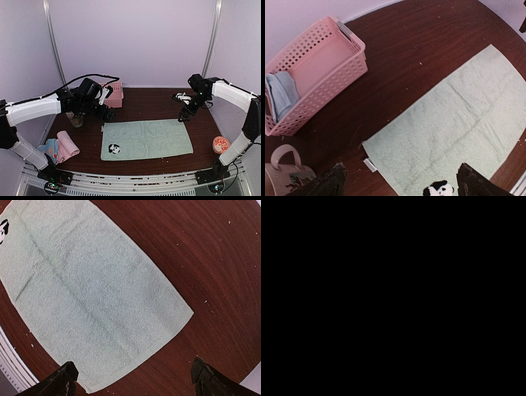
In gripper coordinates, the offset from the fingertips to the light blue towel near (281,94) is 11.4 in to the left, 0.1 in up and 6.7 in forward.
